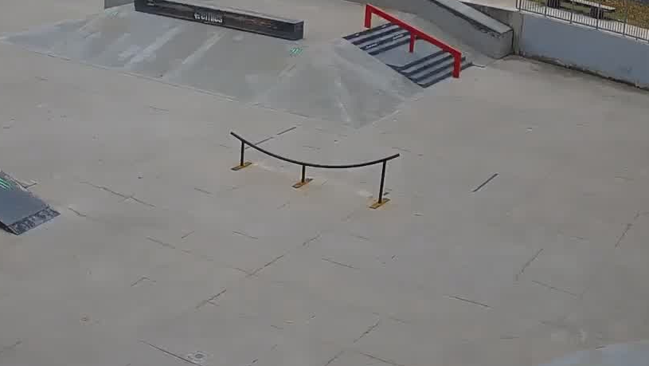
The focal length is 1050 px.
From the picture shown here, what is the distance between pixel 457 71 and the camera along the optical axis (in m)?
23.5

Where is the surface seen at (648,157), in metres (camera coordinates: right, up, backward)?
(5.60, 0.47, -18.66)

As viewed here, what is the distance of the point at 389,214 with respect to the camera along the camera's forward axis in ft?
50.3

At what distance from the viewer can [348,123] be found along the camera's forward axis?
19527 millimetres

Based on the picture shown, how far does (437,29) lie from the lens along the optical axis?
26038 millimetres

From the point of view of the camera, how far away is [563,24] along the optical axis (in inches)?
976

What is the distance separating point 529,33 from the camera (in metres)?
25.5

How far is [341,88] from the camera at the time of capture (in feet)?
67.6

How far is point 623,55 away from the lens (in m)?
23.6

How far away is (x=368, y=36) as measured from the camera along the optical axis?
23.7 metres
